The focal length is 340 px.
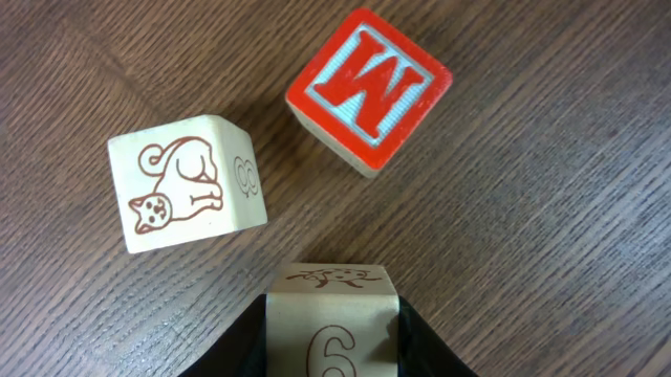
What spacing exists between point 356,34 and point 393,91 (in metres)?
0.017

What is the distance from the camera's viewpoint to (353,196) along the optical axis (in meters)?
0.112

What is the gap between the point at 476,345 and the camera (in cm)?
10.8

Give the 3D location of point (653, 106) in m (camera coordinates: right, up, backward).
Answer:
(0.102, 0.026, -0.107)

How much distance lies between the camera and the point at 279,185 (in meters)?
0.113

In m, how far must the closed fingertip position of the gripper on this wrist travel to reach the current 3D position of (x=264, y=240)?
0.034

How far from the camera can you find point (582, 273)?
0.350ft

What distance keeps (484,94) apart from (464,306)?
0.069 meters

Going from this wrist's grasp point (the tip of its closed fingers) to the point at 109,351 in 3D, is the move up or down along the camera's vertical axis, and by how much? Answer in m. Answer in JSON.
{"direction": "down", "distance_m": 0.021}

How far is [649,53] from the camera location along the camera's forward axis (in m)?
0.107

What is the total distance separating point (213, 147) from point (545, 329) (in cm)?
11.4

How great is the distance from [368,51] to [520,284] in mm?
86

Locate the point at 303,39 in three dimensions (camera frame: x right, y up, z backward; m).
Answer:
(-0.010, 0.050, -0.114)

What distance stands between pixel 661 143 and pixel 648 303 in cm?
5.0

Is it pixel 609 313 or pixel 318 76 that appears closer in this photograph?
pixel 318 76

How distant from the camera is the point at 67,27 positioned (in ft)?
0.393

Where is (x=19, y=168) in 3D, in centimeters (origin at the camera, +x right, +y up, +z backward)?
(-11.1, 0.7, -12.0)

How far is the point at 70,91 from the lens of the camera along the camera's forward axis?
119 millimetres

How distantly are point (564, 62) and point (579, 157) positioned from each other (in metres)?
0.031

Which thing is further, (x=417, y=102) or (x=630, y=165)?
(x=630, y=165)

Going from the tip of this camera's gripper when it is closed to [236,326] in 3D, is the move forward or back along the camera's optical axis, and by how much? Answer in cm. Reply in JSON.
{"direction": "back", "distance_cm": 2.2}

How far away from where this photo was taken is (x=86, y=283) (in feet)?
0.383

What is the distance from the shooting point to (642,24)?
108 millimetres

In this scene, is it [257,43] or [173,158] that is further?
[257,43]

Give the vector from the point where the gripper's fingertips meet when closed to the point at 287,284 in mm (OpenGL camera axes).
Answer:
(-11, 10, 7)
